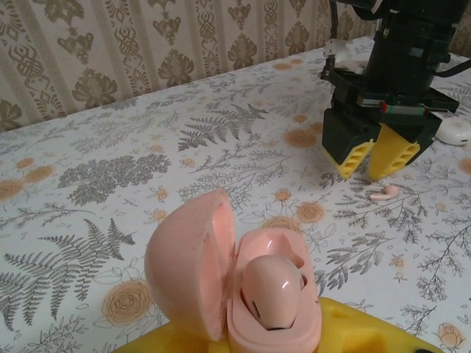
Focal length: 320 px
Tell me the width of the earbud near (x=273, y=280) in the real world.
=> roughly 1.3 cm
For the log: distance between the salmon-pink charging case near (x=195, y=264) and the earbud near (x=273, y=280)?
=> roughly 1.6 cm
